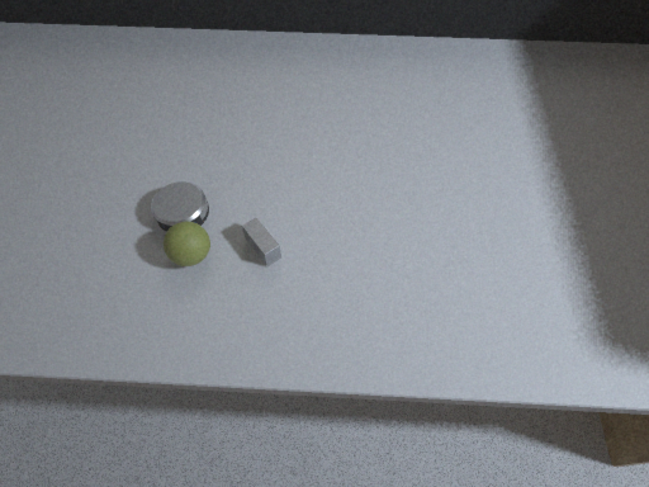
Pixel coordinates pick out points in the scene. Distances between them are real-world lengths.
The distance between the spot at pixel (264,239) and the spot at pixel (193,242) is 10.1 cm.
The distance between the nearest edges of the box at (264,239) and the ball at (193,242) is 5.1 cm.
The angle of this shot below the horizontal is 59°.
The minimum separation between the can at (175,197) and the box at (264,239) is 7.3 cm.
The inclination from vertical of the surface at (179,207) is 90°.
